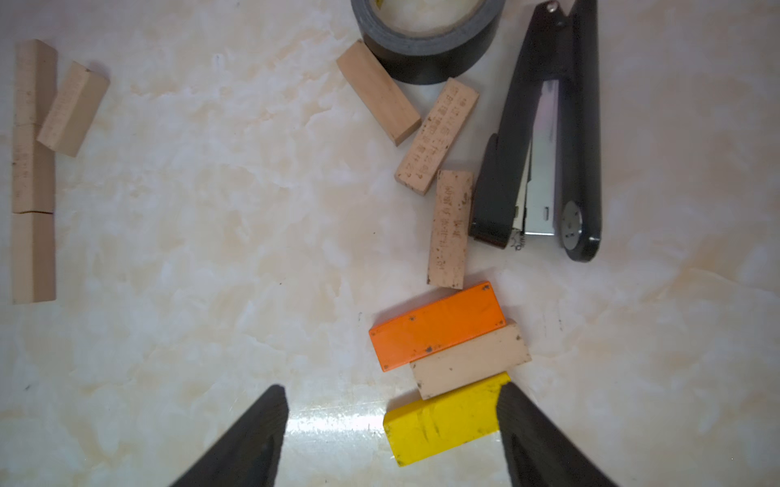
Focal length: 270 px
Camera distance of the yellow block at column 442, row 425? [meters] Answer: roughly 0.181 m
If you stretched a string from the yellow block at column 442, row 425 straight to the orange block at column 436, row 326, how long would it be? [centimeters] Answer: roughly 6.0 cm
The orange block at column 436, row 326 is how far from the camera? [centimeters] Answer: roughly 18.7 cm
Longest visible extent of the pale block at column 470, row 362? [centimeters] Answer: roughly 7.5 cm
